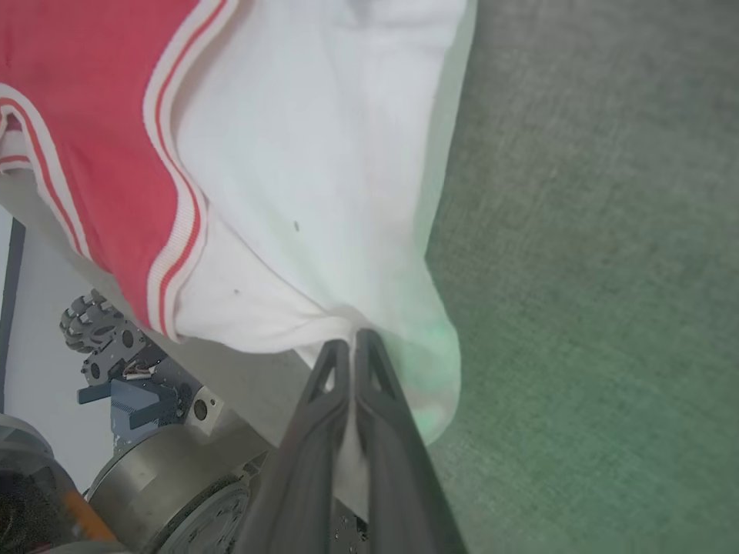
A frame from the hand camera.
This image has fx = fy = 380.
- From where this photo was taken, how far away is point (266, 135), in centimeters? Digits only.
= 11.1
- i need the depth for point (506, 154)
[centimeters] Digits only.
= 9.9
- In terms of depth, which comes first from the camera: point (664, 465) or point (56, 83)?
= point (664, 465)
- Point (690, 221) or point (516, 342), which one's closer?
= point (690, 221)
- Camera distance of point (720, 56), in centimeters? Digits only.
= 7.9
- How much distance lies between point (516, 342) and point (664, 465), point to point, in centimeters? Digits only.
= 4.7
